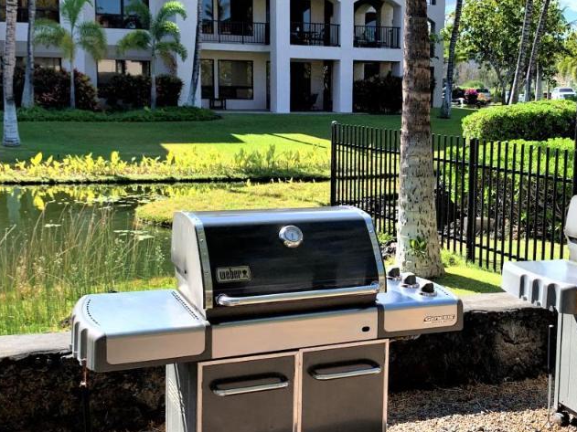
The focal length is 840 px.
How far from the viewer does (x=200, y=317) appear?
3500 millimetres

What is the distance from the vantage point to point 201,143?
1006 inches

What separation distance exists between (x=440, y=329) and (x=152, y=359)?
1.30m

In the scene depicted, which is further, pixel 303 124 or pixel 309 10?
pixel 309 10

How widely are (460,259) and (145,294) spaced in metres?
6.19

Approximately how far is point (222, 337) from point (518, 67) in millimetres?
26656

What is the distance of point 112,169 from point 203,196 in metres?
3.58

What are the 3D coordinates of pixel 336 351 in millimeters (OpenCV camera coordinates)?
(211, 594, 3674)

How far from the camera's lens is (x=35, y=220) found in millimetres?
13689

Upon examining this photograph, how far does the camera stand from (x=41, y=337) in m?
4.89

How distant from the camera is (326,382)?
3.67m

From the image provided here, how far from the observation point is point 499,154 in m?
8.30

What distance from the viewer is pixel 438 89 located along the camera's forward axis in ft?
167

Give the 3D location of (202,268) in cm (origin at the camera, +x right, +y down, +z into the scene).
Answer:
(-34, 21, 344)

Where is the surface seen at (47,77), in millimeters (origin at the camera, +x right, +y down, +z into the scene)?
(-8882, -5164, 32068)

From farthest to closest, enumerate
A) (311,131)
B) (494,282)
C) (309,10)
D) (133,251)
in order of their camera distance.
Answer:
(309,10) > (311,131) > (133,251) > (494,282)

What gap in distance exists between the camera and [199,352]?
340 cm

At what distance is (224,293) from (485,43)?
39001 millimetres

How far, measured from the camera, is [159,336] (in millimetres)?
3347

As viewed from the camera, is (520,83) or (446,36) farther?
(446,36)

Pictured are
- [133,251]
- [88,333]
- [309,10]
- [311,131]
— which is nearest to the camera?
[88,333]

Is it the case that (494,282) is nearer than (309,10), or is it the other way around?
(494,282)

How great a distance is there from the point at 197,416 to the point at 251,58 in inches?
1433
